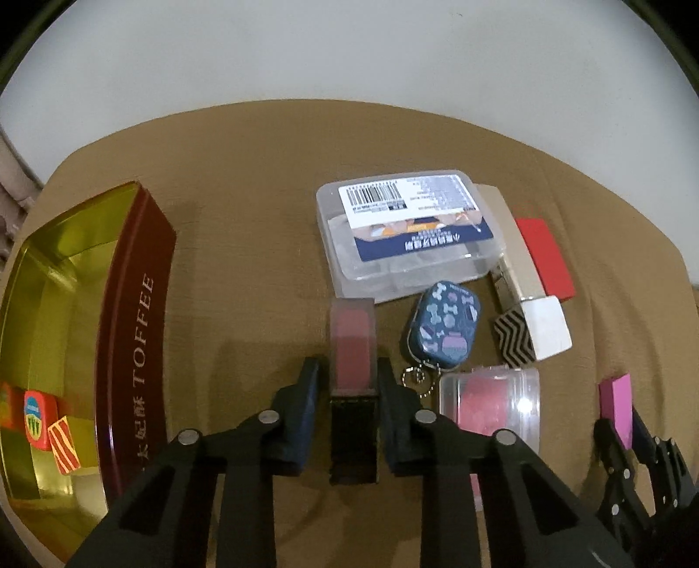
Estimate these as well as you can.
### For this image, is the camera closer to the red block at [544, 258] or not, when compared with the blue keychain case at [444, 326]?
no

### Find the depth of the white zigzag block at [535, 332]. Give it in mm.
In camera coordinates, the white zigzag block at [535, 332] has a depth of 101 mm.

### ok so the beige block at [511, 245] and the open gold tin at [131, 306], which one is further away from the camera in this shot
Between the beige block at [511, 245] and the open gold tin at [131, 306], the object deeper in the scene is the beige block.

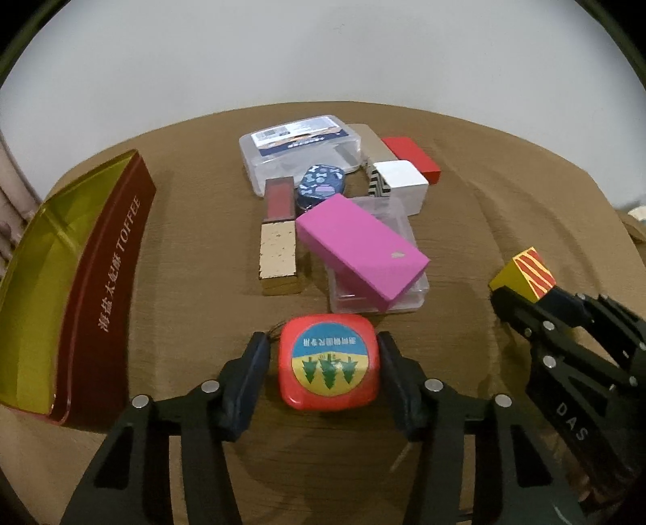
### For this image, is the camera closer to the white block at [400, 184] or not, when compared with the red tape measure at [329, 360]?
no

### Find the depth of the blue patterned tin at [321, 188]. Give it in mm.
In camera coordinates, the blue patterned tin at [321, 188] has a depth of 150 mm.

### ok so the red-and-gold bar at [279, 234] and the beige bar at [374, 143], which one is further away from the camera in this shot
Between the red-and-gold bar at [279, 234] and the beige bar at [374, 143], the object deeper in the scene is the beige bar.

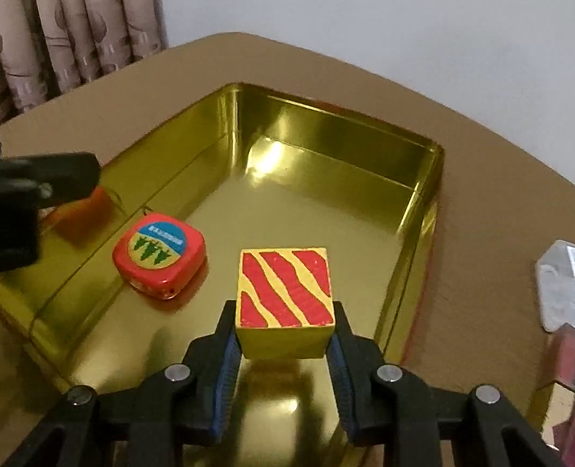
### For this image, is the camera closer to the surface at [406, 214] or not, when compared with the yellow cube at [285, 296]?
no

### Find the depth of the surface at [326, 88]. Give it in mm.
In camera coordinates, the surface at [326, 88] has a depth of 350 mm.

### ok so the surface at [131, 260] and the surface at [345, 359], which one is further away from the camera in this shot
Between the surface at [131, 260] and the surface at [345, 359], the object deeper in the scene is the surface at [131, 260].

